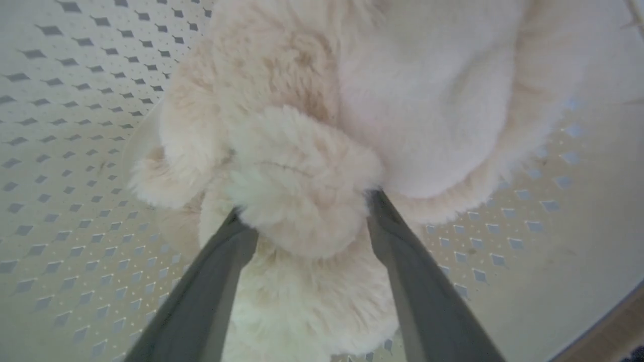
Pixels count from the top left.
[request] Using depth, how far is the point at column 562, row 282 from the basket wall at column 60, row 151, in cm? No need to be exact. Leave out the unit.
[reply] 28
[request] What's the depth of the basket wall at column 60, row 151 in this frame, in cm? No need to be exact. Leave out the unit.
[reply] 15
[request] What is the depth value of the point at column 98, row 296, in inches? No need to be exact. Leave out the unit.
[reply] 6
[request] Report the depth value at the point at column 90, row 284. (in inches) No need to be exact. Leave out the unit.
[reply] 6
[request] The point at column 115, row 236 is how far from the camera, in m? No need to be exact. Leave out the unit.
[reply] 0.17
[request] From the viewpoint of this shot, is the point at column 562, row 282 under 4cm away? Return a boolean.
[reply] False
